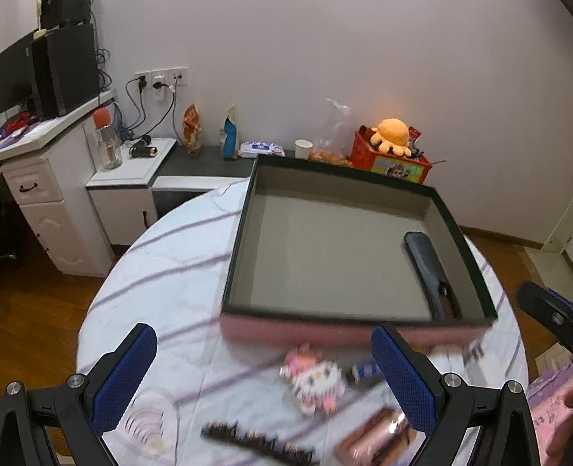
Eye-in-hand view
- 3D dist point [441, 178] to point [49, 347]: 221.0 centimetres
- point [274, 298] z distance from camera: 24.8 centimetres
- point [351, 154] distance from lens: 118.0 centimetres
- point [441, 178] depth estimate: 131.6 centimetres
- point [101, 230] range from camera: 95.1 centimetres
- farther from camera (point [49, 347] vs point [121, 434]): Point [49, 347]
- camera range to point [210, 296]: 24.1 centimetres
